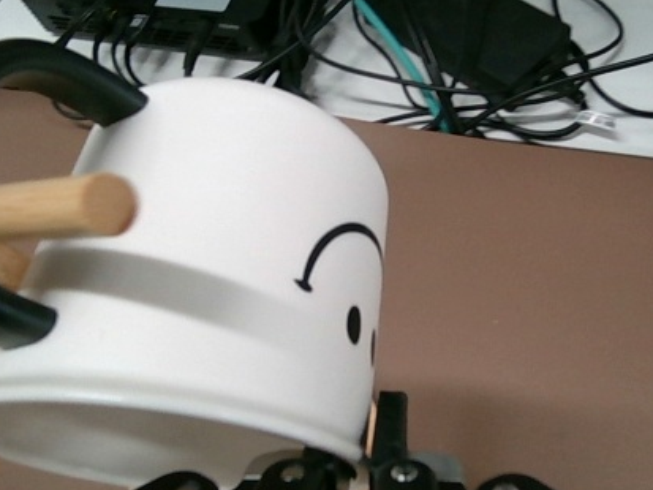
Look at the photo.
Seen from the camera, the white smiley cup at 207,290 lies at a depth of one hundred twenty-four millimetres.
Seen from the camera, the wooden peg at 43,209 lies at a depth of one hundred eleven millimetres.
Seen from the camera, the spot at pixel 193,376 lies at a depth of one hundred seventeen millimetres.
Seen from the camera, the spot at pixel 261,290 lies at a depth of one hundred twenty-eight millimetres.
Seen from the camera, the spot at pixel 154,367 lies at a depth of one hundred sixteen millimetres.
Seen from the camera, the spot at pixel 269,345 lies at a depth of one hundred twenty-five millimetres.
